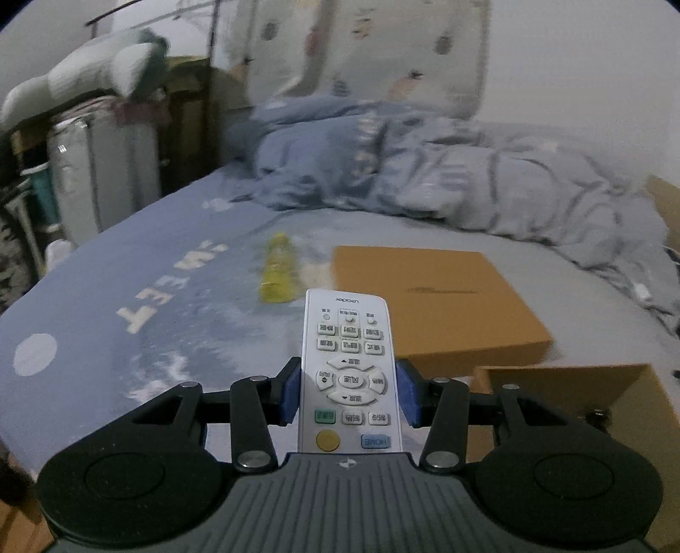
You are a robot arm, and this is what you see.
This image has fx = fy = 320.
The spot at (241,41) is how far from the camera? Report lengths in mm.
996 millimetres.
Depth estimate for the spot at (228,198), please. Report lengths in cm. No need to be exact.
75 centimetres.
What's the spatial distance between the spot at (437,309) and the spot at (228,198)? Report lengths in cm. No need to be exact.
60 centimetres.
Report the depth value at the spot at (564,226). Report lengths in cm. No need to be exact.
75 centimetres.
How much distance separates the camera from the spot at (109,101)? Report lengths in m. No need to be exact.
0.62 metres.
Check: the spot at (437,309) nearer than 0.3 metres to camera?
No.
